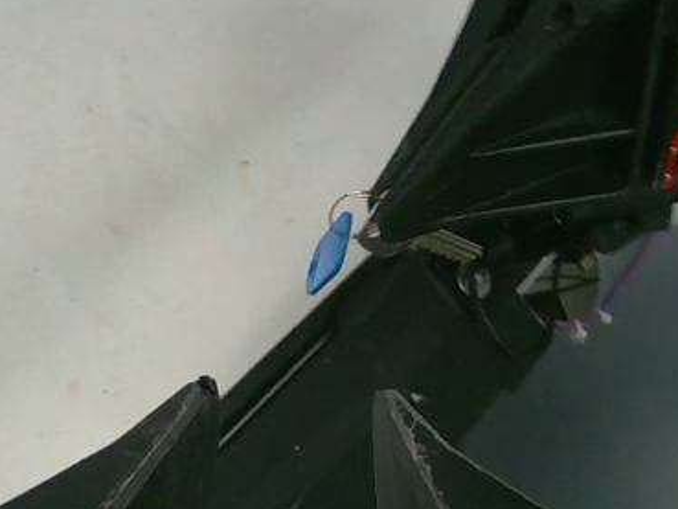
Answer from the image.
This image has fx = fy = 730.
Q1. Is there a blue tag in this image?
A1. yes

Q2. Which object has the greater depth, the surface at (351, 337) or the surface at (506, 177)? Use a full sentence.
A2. As for the surface at (351, 337) and the surface at (506, 177), the farther away is the surface at (351, 337).

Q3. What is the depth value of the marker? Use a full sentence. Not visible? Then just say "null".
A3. null

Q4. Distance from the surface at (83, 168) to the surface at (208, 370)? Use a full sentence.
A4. As the crow flies, the surface at (208, 370) to the surface at (83, 168) is 0.148 metres.

